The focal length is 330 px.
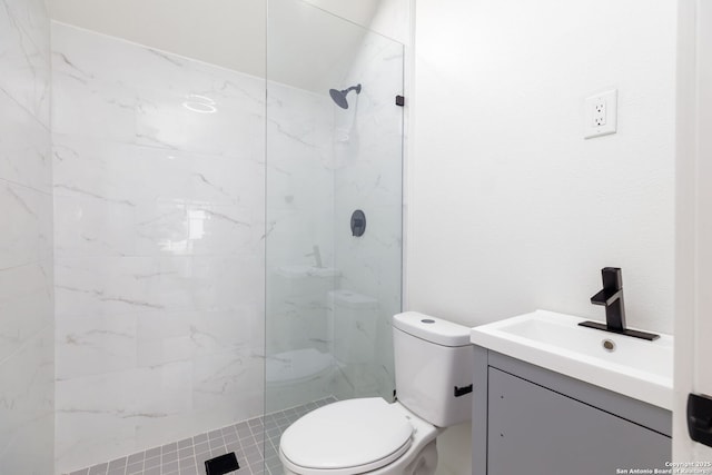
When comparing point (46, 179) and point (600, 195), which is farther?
point (46, 179)

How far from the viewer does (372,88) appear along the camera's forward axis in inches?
67.5

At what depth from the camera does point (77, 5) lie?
161cm

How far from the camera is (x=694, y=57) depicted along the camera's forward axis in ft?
1.41

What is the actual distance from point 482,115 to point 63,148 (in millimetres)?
2028

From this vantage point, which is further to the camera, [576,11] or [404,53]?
[404,53]

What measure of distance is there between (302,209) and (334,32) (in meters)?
0.89

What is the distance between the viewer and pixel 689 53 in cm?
44

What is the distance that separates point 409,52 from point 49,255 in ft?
6.77

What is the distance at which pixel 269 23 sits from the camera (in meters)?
1.46

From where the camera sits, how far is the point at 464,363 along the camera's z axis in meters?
1.21

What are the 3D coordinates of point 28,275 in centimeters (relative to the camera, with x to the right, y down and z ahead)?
(-136, 16, 136)

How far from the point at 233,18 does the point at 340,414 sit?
6.84 ft

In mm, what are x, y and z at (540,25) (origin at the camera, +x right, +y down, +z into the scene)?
(623, -719, 1113)

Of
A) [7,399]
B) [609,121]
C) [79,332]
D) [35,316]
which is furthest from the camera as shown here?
[79,332]

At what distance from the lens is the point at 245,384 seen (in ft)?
7.06

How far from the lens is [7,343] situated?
118cm

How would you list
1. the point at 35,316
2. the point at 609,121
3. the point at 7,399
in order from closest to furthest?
the point at 609,121 → the point at 7,399 → the point at 35,316

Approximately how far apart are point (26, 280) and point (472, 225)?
6.02 ft

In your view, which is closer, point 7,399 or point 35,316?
point 7,399

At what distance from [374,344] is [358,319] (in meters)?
0.17

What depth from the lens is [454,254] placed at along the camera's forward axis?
4.71 ft

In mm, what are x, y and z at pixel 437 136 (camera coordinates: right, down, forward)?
(378, -468, 1521)
